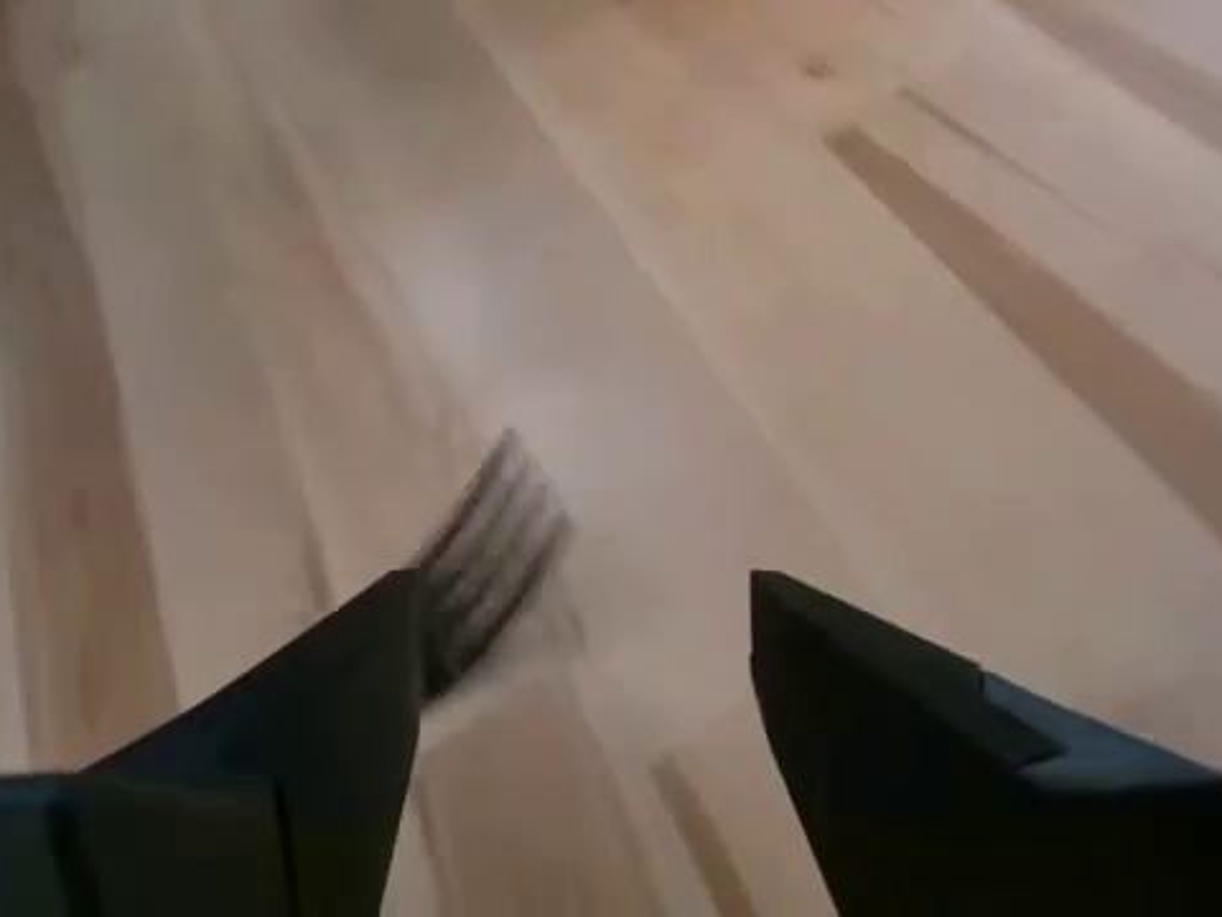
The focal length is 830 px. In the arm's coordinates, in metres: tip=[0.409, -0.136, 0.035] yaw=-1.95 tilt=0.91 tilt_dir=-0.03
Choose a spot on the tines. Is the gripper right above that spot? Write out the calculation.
Tines: at (500, 566)
Spot straight below the gripper: (674, 671)
Offset right in the image ≈ -0.033 m
Offset up in the image ≈ 0.023 m
Image right, in the arm's axes = (cos(yaw), sin(yaw)) = (cos(-1.95), sin(-1.95)) = (-0.370, -0.929)
Image up, in the arm's axes = (-sin(yaw), cos(yaw)) = (0.929, -0.370)
Move = offset right · image right + offset up · image up = -0.033 · (-0.370, -0.929) + 0.023 · (0.929, -0.370) = (0.034, 0.022) m
Goal = tip + move = (0.409, -0.136) + (0.034, 0.022) = (0.443, -0.114) m
Distance to move = √(0.034² + 0.022²) = 0.040 m
Lined up (within 0.02 m)? 0.040 ≥ 0.02, so no
